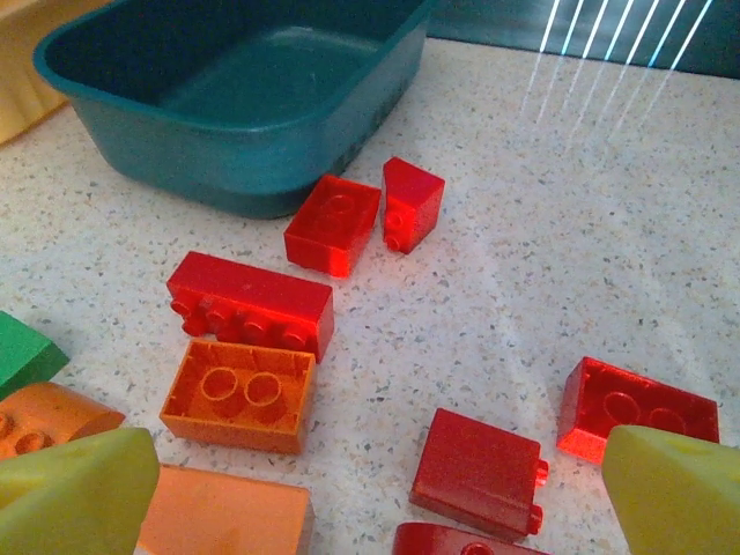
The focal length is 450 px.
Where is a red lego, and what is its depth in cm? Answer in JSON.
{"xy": [479, 473], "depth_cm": 15.2}
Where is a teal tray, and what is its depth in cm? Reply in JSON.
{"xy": [222, 103], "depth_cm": 31.4}
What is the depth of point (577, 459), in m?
0.171
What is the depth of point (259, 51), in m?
0.365
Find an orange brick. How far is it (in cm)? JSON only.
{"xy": [237, 396], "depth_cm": 16.2}
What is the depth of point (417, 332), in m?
0.205
